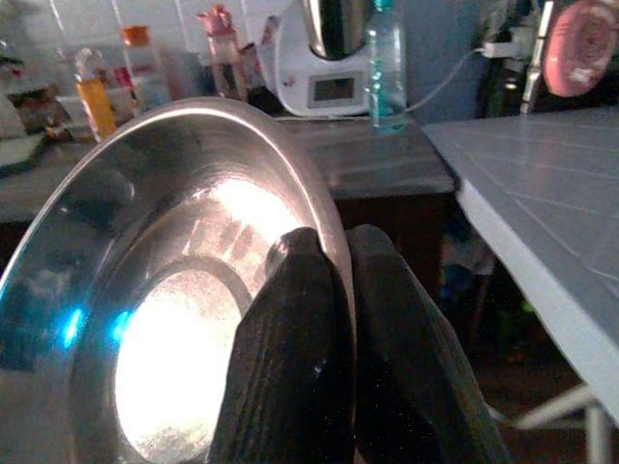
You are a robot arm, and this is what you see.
> Estimate the camera's range to pixel (194, 189).
A) 16.0 centimetres
B) 31.6 centimetres
C) 8.1 centimetres
A
> What's the difference between how far pixel (480, 106) is and how far pixel (116, 165) is from the camera?
A) 85.9 centimetres
B) 47.4 centimetres
A
> Range to pixel (100, 407)?
A) 8.6 centimetres
B) 16.0 centimetres
B
> Looking at this photo, what's the depth of pixel (353, 324)?
A) 7.1 centimetres
B) 12.8 centimetres
C) 4.0 centimetres
A
